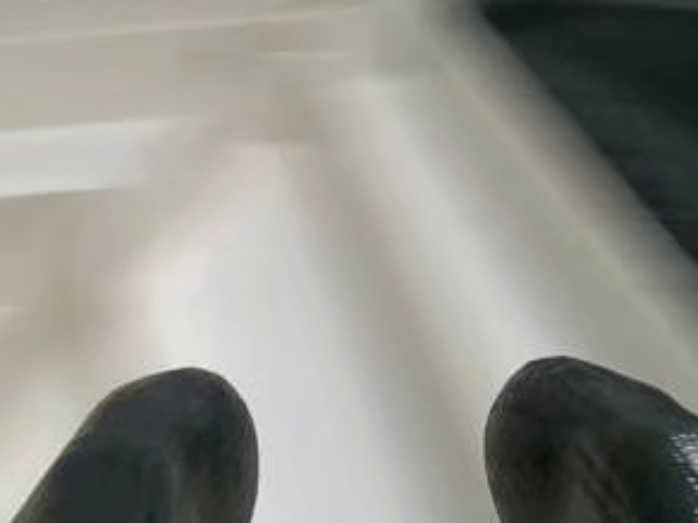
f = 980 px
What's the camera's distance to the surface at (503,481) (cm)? around 9.7 cm
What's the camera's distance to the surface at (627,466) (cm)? around 7.1 cm
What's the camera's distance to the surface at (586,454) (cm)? around 7.6 cm
